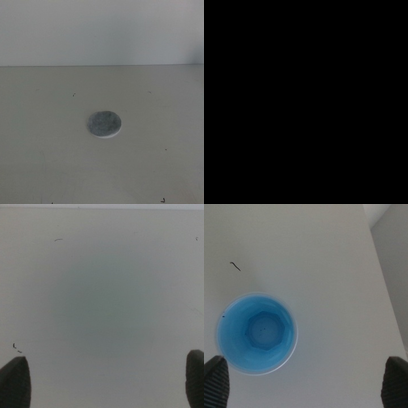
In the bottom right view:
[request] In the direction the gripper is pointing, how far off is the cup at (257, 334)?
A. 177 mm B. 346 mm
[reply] A
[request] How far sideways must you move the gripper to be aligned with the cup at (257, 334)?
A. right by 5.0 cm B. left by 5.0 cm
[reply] B
